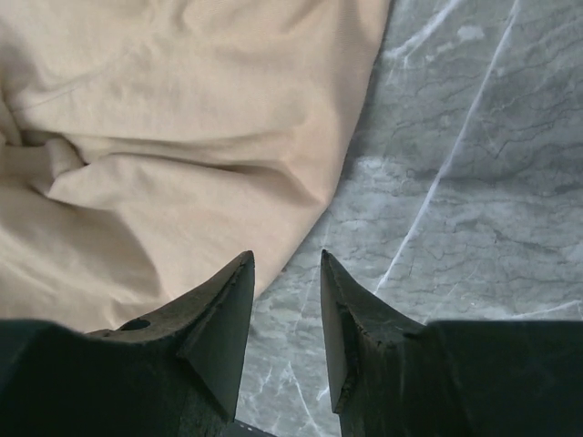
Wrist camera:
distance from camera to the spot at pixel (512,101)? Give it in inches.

5.5 in, roughly.

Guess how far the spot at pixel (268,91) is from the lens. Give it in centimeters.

I'd say 16.8 cm.

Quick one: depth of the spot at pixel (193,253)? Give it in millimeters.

254 mm.

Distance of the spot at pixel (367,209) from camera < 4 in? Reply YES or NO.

NO

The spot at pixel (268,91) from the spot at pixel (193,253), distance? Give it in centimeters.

Around 13.5 cm.

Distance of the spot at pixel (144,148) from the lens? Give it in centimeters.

Maybe 21.3 cm.

